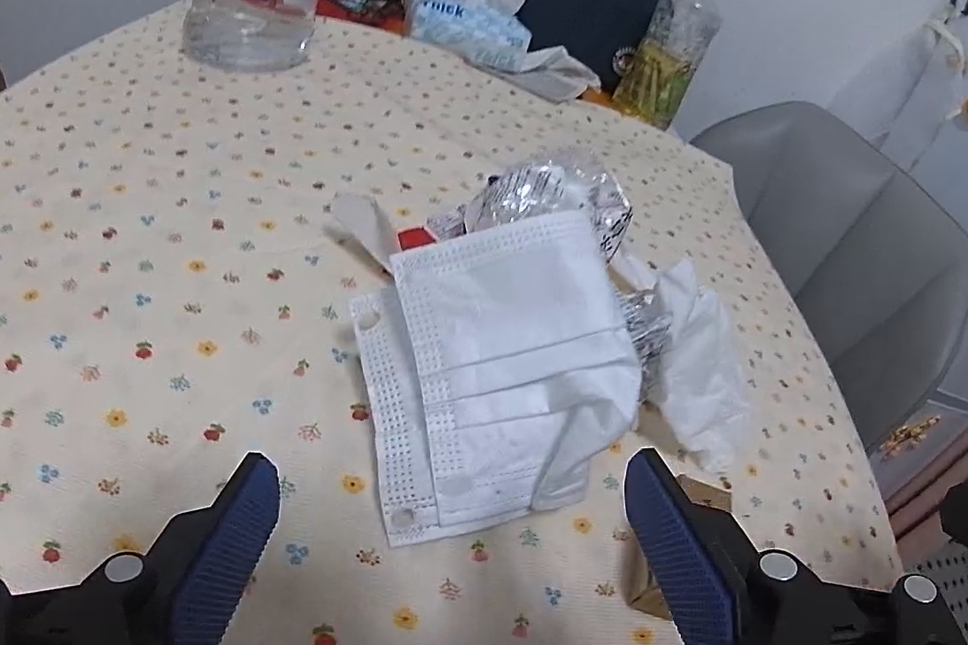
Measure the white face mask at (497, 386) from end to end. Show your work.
Actual size ≈ 9.7 cm
Opposite edges: (460, 237), (529, 509)
Apparent size = √((529 − 460)² + (509 − 237)²) = 281 px
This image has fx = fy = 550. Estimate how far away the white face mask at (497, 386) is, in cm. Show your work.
Distance = focal length × actual size ÷ apparent size = 550 × 9.7 ÷ 281 = 19.0 cm
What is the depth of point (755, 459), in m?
0.253
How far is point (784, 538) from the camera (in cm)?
21.7
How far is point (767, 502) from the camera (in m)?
0.232
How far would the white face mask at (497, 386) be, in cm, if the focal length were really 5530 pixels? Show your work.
Distance = focal length × actual size ÷ apparent size = 5530 × 9.7 ÷ 281 = 190.9 cm
